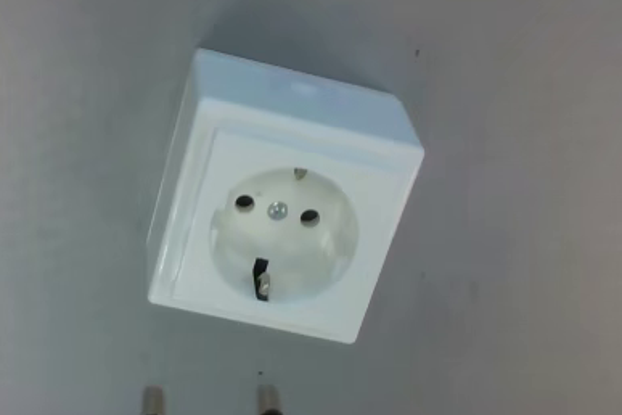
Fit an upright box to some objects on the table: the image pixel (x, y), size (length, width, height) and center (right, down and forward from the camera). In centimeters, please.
white power socket: [283, 193], [6.1, 6.0, 5.2], [-1.1, -0.6, 28.0] cm

